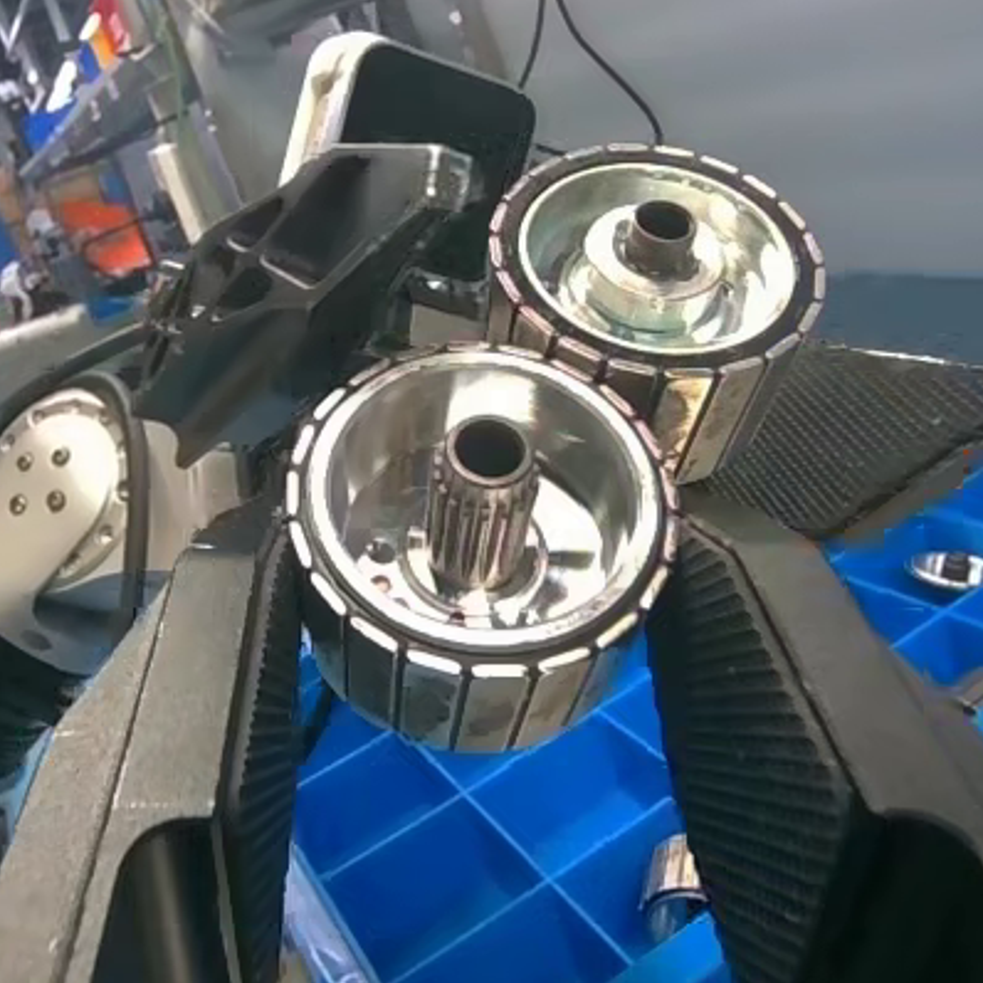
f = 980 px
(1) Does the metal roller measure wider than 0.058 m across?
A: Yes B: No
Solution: B: No
